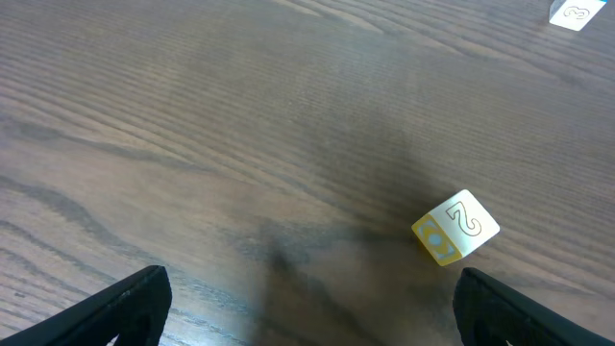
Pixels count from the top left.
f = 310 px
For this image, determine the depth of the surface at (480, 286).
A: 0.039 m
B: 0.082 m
B
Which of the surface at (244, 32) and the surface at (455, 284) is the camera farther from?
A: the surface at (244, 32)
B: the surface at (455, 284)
A
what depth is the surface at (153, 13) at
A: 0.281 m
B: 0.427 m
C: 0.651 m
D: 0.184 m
A
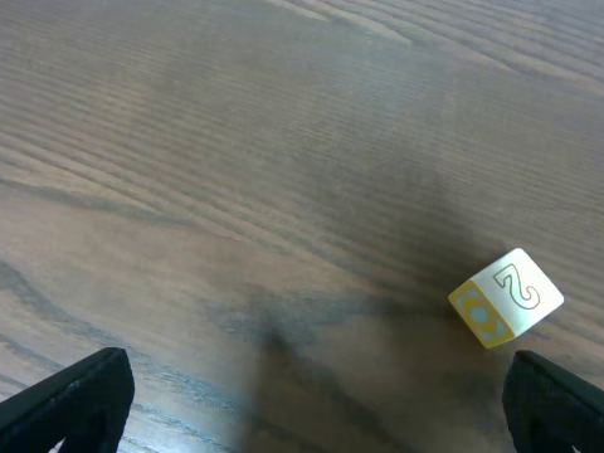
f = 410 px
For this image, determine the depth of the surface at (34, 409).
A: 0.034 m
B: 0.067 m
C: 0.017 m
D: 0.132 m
B
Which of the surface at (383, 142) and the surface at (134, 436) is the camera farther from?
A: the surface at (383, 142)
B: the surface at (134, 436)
A
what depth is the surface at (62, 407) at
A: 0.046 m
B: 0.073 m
B
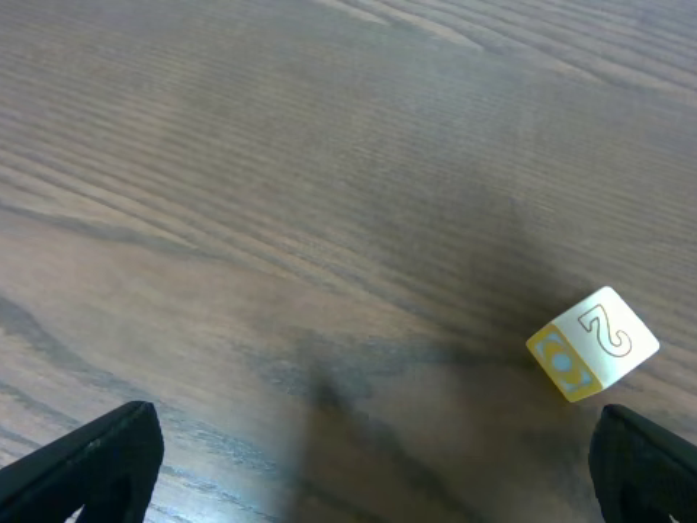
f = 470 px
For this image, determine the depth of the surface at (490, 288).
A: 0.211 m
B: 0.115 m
A
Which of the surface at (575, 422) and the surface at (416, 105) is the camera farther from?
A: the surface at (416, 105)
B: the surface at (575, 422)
A
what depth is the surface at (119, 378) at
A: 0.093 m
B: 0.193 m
B
